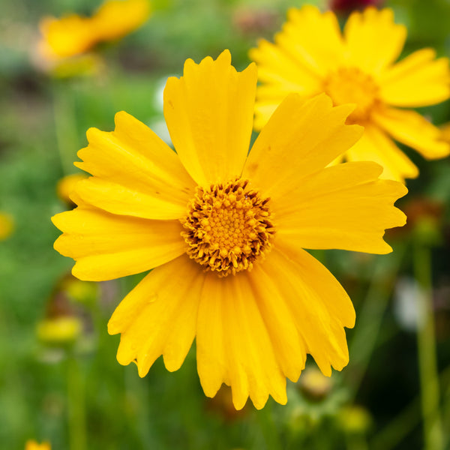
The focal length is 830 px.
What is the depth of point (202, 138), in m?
0.122
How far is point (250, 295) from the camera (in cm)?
12.6
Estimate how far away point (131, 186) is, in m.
0.121
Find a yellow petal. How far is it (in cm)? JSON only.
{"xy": [235, 343], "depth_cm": 12.2}
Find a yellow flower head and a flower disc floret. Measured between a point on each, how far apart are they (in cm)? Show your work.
Yellow flower head: pixel (226, 231), depth ≈ 12.6 cm
Flower disc floret: pixel (228, 226), depth ≈ 12.7 cm
Offset in the image plane ≈ 0.1 cm
Depth offset = 12.7 - 12.6 = 0.1 cm
Straight-line distance = sqrt(offset in the image plane^2 + depth offset^2) = sqrt(0.1^2 + 0.1^2) = 0.1 cm
